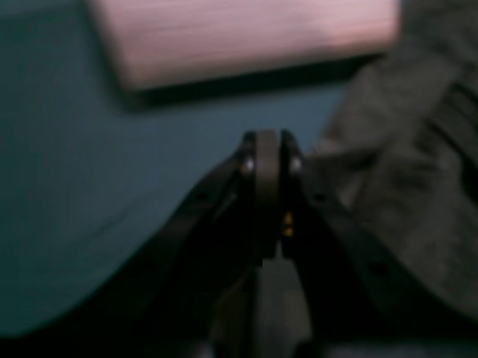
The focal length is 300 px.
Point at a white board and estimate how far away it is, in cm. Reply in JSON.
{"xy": [245, 29], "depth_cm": 13.6}
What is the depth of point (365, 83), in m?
0.14
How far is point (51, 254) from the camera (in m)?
0.15
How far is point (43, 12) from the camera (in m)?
0.14
